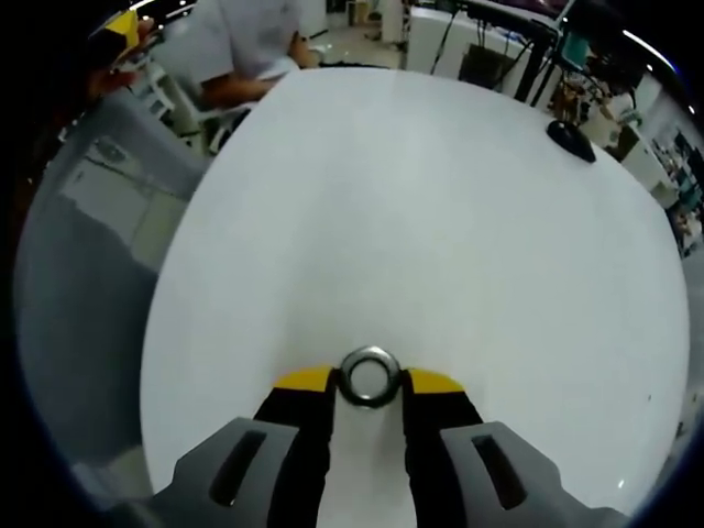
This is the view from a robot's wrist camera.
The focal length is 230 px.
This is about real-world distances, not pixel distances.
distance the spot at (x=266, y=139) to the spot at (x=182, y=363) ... 0.219m
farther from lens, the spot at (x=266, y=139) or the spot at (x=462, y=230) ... the spot at (x=266, y=139)
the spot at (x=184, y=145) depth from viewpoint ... 0.165m
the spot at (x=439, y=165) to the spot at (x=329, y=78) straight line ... 0.233m
